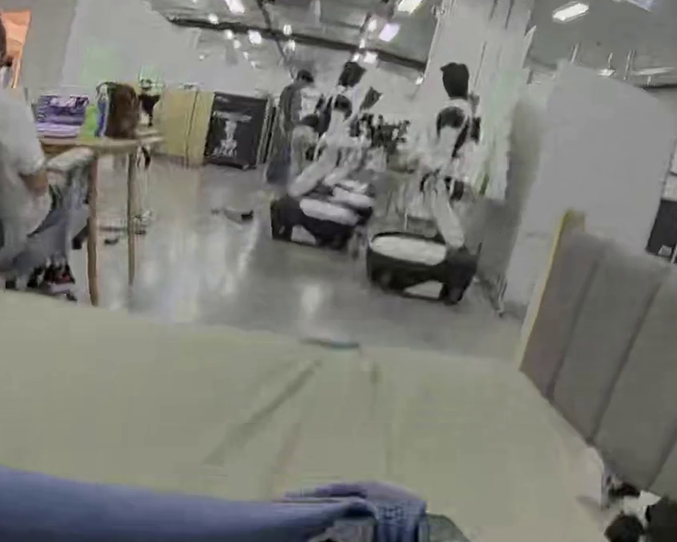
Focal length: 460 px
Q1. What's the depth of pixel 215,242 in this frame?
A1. I'd say 348.9 cm.

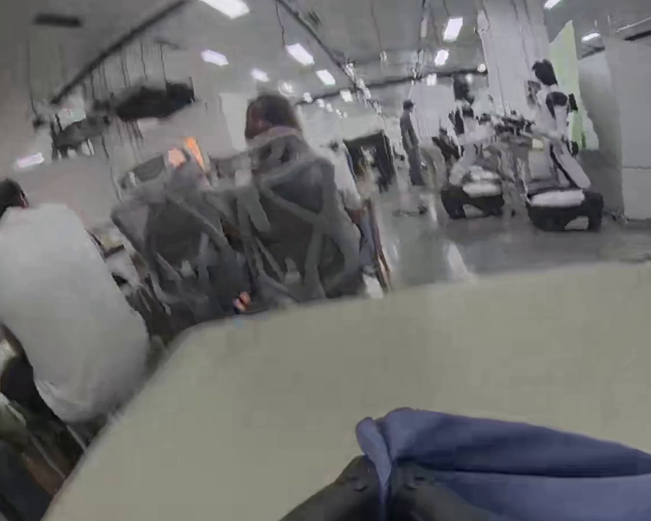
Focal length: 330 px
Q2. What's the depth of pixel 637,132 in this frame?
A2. I'd say 188.8 cm.

